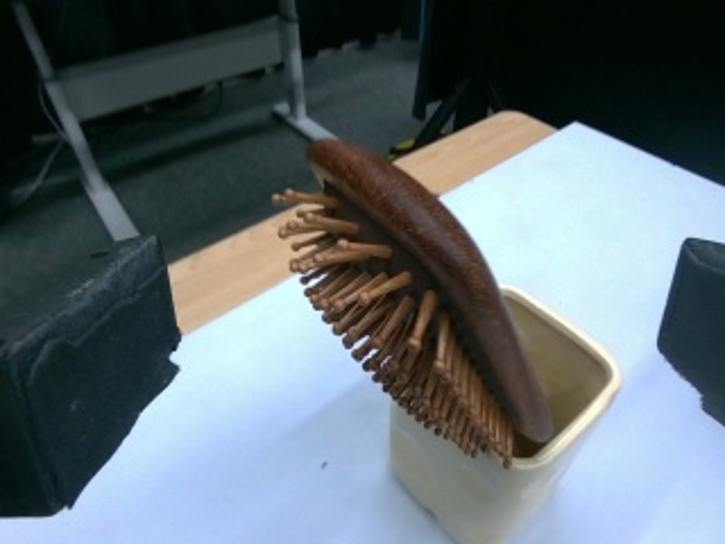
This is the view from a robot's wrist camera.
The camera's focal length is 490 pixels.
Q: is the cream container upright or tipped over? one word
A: upright
Q: What is the true 3D distance from the wooden hairbrush at (x=436, y=295) to the cream cup at (x=569, y=384)?
A: 0.16 m
Q: Please tell me the depth of the cream cup at (x=569, y=384) as seen from the camera.
A: 0.24 m
Q: How far is the wooden hairbrush at (x=436, y=295) from where the picture was taken?
A: 0.12 m
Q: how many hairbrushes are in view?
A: There is one hairbrush.
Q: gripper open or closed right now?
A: Open, jaws wide apart
